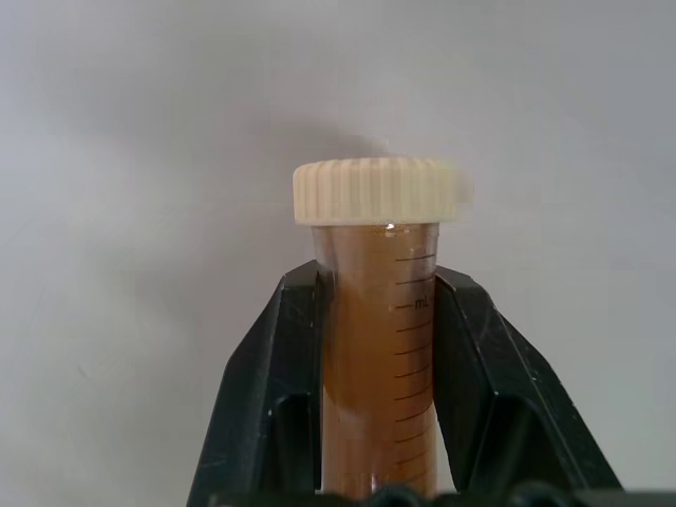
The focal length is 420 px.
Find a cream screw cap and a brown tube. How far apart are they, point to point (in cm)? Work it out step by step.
Cream screw cap: pixel (353, 190), depth ≈ 8.0 cm
Brown tube: pixel (376, 266), depth ≈ 8.1 cm
Difference across the image ≈ 1.5 cm
Depth difference = 8.1 - 8.0 = 0.1 cm
Distance = √(difference across the image² + depth difference²) = √(1.5² + 0.1²) = 1.5 cm
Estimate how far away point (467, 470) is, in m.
0.07
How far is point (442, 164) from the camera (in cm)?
8.2
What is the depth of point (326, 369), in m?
0.09
